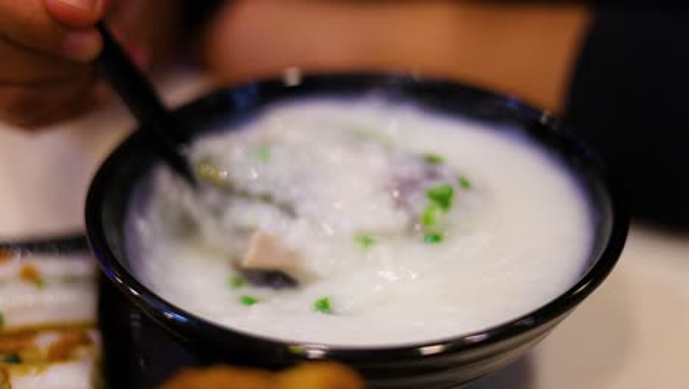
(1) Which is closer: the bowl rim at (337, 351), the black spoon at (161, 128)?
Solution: The bowl rim.
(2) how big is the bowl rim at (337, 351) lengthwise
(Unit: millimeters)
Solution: 141 mm.
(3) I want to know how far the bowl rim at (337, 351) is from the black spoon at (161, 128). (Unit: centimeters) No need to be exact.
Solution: 13 cm.
